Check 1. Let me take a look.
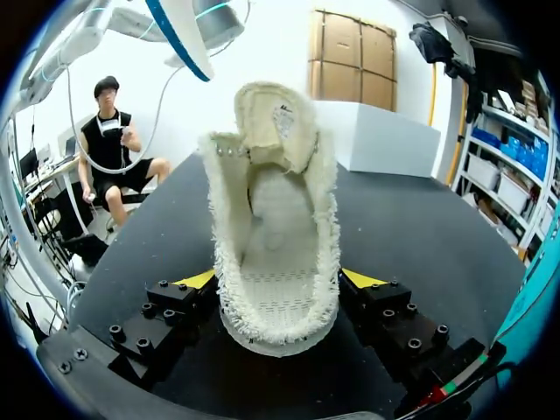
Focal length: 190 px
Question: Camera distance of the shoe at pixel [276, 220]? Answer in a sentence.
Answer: From the lens, the shoe at pixel [276, 220] is about 16.5cm away.

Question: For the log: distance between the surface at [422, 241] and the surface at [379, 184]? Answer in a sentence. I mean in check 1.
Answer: The direct distance between the surface at [422, 241] and the surface at [379, 184] works out to 16.4cm.

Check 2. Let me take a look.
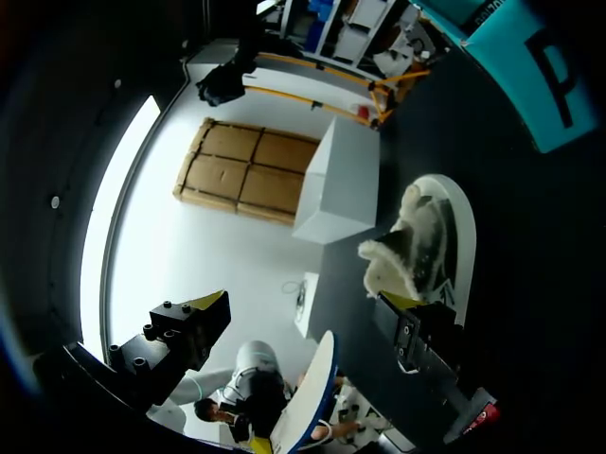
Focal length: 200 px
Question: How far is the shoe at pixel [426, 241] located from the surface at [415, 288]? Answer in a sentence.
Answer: Going straight from the shoe at pixel [426, 241] to the surface at [415, 288] covers 5.4cm.

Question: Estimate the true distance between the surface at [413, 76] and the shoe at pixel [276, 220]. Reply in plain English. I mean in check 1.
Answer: Straight-line distance, the surface at [413, 76] to the shoe at pixel [276, 220]: 174.0cm.

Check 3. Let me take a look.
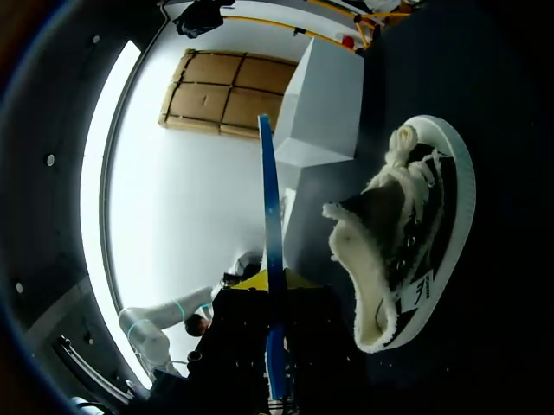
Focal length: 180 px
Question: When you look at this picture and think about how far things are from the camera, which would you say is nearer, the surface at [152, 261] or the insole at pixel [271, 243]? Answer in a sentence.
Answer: Between the surface at [152, 261] and the insole at pixel [271, 243], the one that comes first in depth is the insole at pixel [271, 243].

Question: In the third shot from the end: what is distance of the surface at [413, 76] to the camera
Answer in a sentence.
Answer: The estimated depth of the surface at [413, 76] from the camera is 94.1cm.

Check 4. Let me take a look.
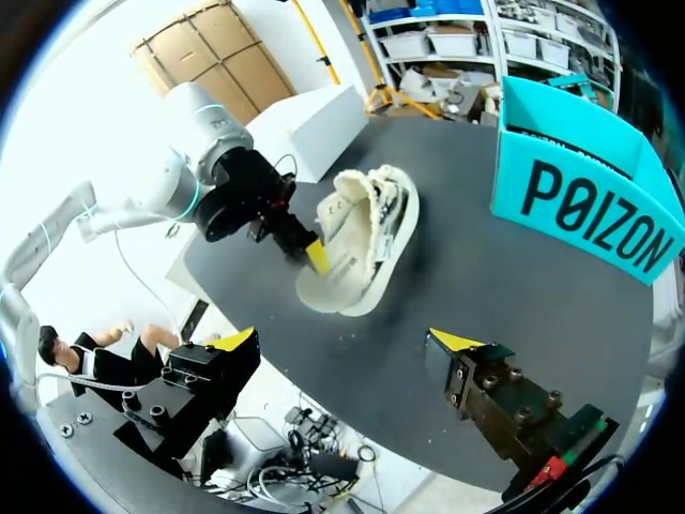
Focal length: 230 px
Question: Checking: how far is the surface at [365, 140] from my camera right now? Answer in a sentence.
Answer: The surface at [365, 140] is at a depth of 55.0cm.

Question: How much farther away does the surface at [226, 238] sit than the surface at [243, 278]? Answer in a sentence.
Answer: The surface at [226, 238] sits deeper in the scene than the surface at [243, 278], by 11.3cm.

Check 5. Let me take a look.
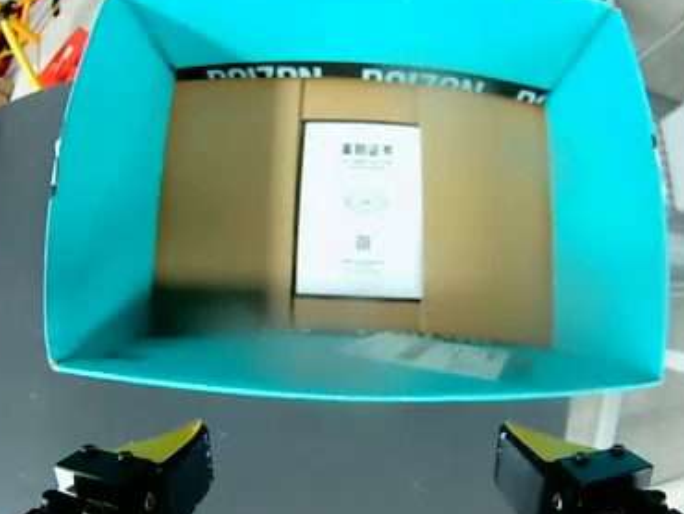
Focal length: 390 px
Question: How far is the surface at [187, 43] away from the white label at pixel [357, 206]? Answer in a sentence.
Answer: Between the surface at [187, 43] and the white label at pixel [357, 206], the distance is 22.4cm.

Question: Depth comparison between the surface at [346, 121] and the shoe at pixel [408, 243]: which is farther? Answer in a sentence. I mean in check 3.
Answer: Between the surface at [346, 121] and the shoe at pixel [408, 243], the one lying at greater depth is the surface at [346, 121].

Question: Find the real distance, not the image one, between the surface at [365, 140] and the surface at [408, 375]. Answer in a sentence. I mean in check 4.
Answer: Going straight from the surface at [365, 140] to the surface at [408, 375] covers 54.7cm.

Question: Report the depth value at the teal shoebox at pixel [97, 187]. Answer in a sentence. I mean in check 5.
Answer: In camera coordinates, the teal shoebox at pixel [97, 187] has a depth of 24.8cm.

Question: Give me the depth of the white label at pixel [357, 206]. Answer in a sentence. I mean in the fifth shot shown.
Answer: The distance between the lens and the white label at pixel [357, 206] is 35.3cm.

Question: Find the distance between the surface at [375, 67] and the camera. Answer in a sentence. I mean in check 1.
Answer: From where the picture was taken, the surface at [375, 67] is about 105.8cm away.

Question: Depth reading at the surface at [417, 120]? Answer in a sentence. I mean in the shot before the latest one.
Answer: The distance from the camera to the surface at [417, 120] is 52.7cm.

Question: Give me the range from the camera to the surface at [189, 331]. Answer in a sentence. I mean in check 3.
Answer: From the lens, the surface at [189, 331] is about 88.8cm away.

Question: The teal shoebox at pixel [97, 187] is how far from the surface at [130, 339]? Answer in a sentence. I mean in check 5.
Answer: The segment joining the surface at [130, 339] and the teal shoebox at pixel [97, 187] has a length of 13.2cm.

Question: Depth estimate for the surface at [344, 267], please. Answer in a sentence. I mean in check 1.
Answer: The distance from the camera to the surface at [344, 267] comes out to 14.8cm.

